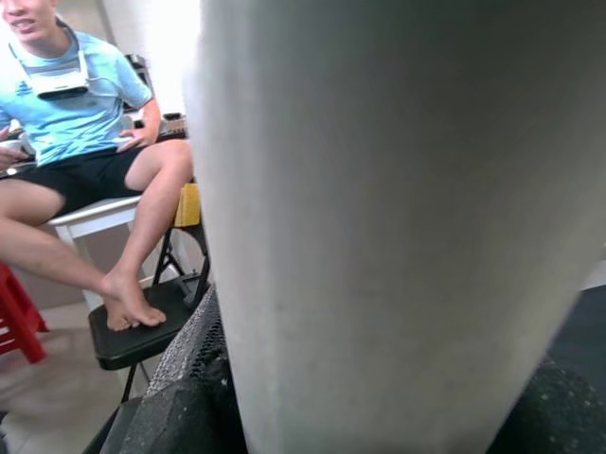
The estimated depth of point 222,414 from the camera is 62 millimetres.
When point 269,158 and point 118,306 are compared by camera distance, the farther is point 118,306.
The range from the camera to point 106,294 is 1110 millimetres.
